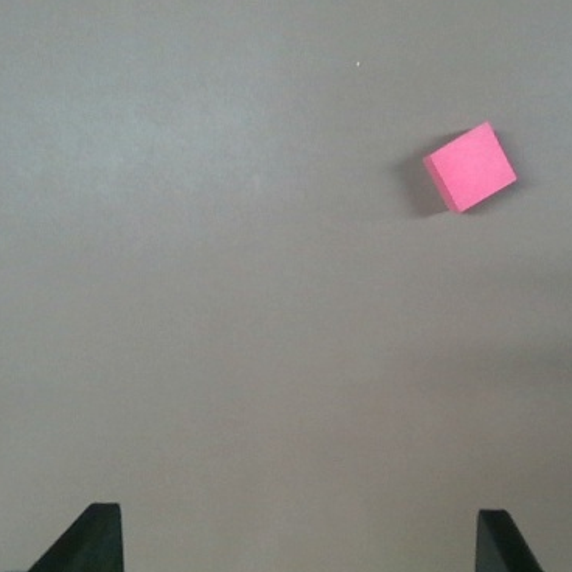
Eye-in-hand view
To line up with the pink cube, the gripper must shift right.
Moving straight along its axis, the tool tip reaches the level of the pink cube after 15.6 in.
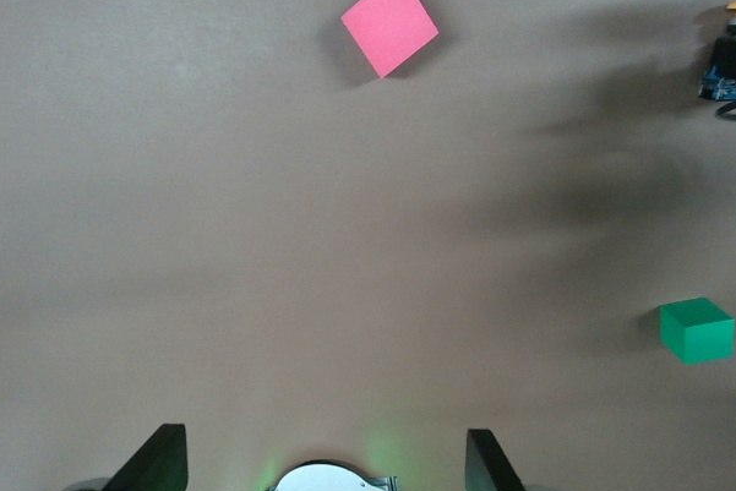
To line up with the pink cube, the gripper must shift right.
Moving straight along its axis, the tool tip reaches the level of the pink cube after 9.7 in.
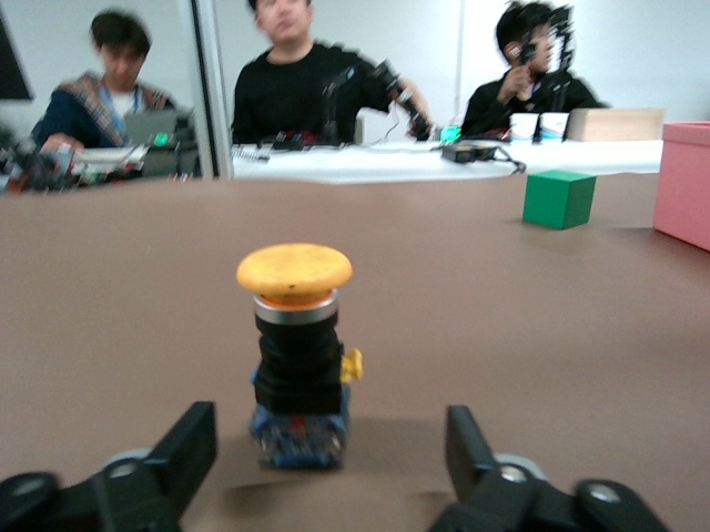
To line up with the green cube @ (558, 194), the gripper must shift right.
Moving straight along its axis, the tool tip reaches the level of the pink cube @ (681, 215) after 9.2 in.
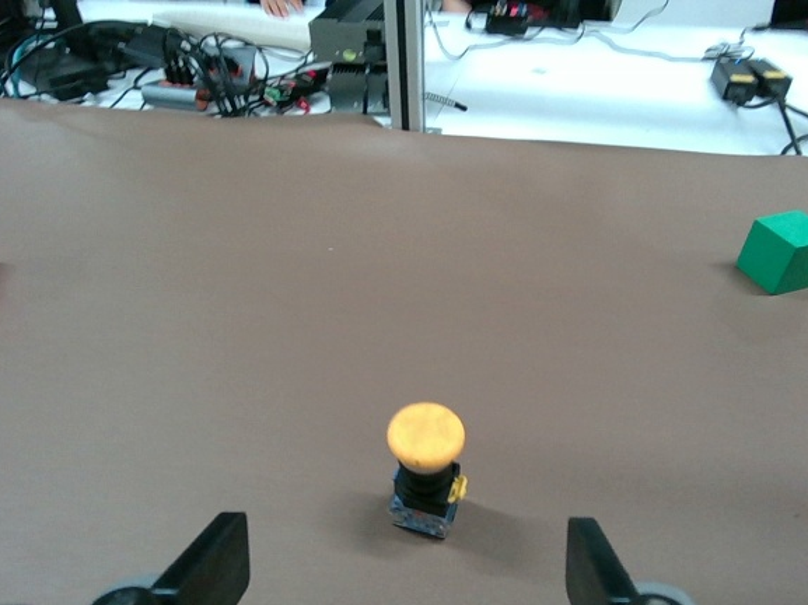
To line up with the green cube, the gripper must shift right.
Moving straight along its axis, the tool tip reaches the level of the green cube after 11.3 in.
